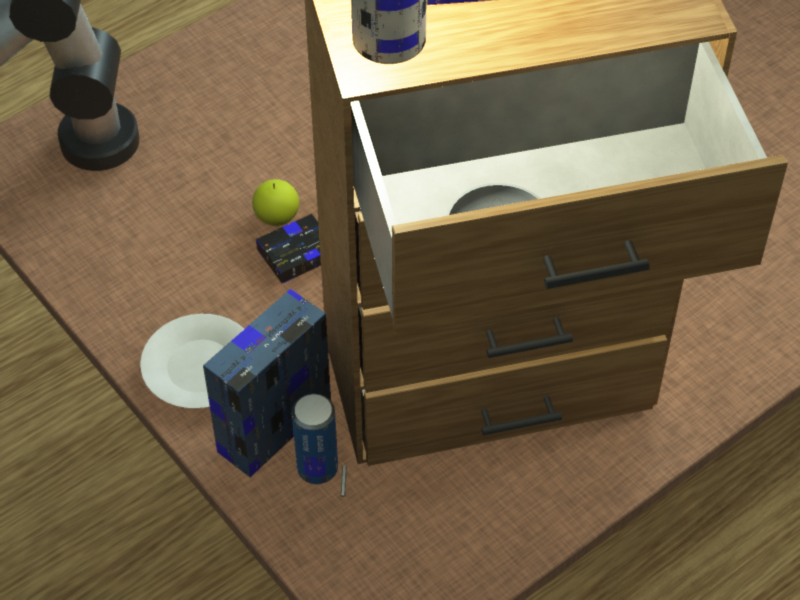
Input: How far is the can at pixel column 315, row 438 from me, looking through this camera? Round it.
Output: 7 feet
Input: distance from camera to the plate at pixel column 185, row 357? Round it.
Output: 7 feet
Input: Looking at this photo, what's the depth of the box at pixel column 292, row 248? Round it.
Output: 8 feet
